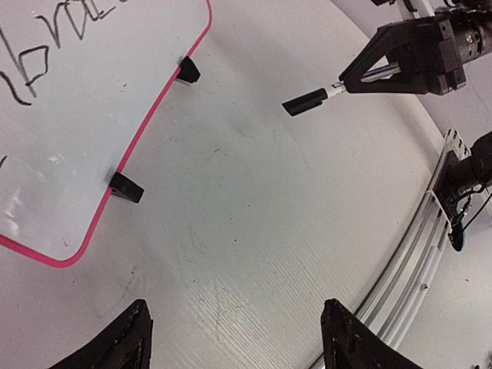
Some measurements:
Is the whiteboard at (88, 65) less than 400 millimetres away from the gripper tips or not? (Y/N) Y.
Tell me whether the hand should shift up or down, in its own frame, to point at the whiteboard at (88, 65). Up.
